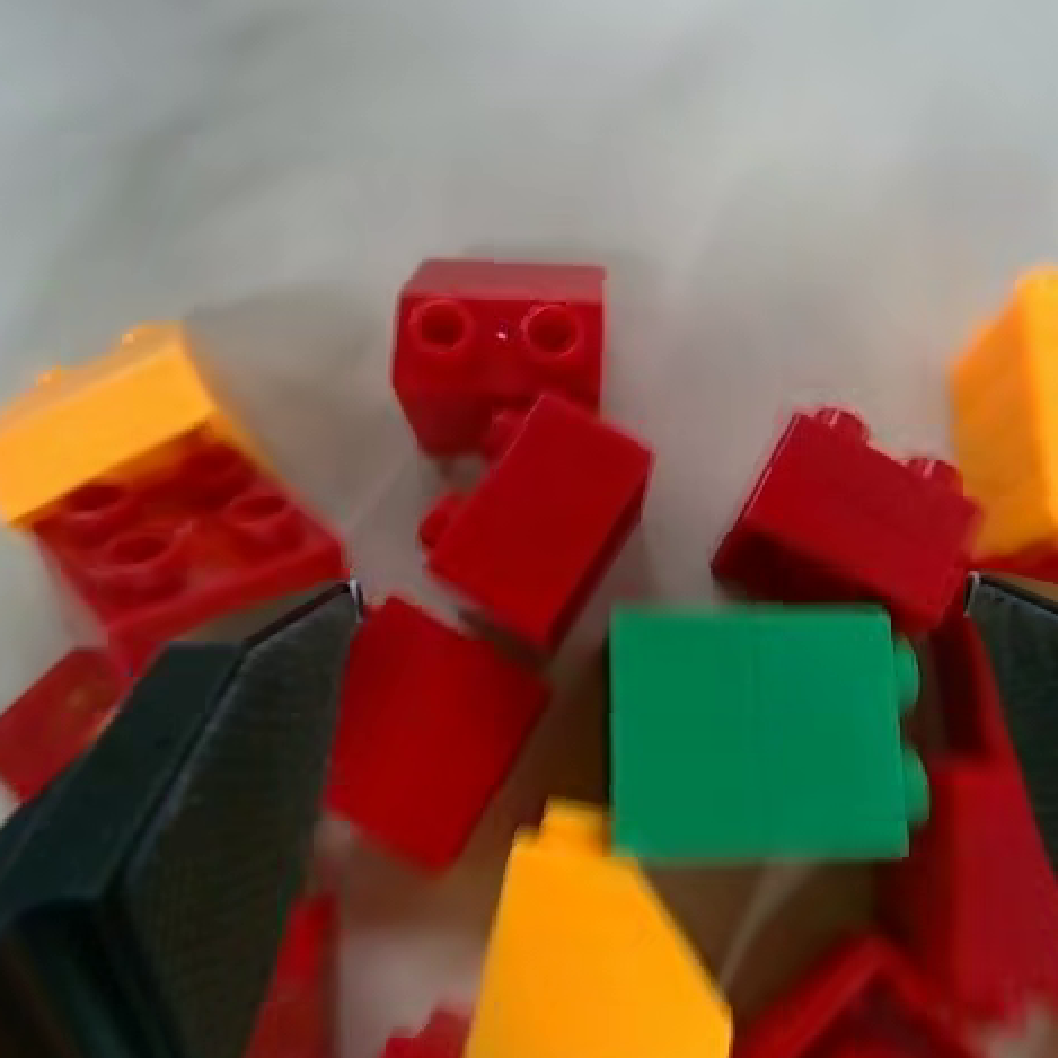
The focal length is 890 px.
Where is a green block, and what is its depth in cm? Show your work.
Position in the image: (761, 734)
Edges: (607, 735), (900, 731)
Size in the image = sqrt((900 - 607)**2 + (735 - 731)**2) = 293 px
Actual size ~ 3.6 cm
Depth = focal length * actual size / size in the image = 890 * 3.6 / 293 = 10.9 cm
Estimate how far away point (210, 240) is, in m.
0.158
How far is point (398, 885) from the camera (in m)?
0.130
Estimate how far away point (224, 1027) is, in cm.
6.8
